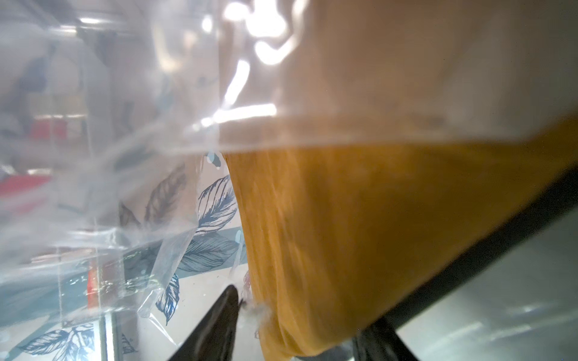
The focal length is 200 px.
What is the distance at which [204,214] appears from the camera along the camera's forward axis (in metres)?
0.487

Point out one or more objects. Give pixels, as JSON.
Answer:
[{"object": "folded mustard-brown trousers", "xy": [344, 234]}]

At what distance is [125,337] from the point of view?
41.9cm

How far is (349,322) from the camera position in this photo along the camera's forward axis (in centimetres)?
9.1

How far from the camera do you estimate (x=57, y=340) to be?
0.396 m

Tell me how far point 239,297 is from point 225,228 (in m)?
0.157

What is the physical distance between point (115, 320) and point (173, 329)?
0.113 m

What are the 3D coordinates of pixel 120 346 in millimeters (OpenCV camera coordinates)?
(-343, 317, 408)

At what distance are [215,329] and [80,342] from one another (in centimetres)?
57.7

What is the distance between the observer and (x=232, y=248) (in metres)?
0.494

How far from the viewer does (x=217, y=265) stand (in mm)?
483

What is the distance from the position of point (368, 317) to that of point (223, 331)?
56mm

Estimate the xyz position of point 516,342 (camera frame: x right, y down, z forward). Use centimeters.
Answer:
(8.1, 5.5, 7.2)

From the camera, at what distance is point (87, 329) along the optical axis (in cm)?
40.9

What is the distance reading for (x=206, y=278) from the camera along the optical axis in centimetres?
47.4
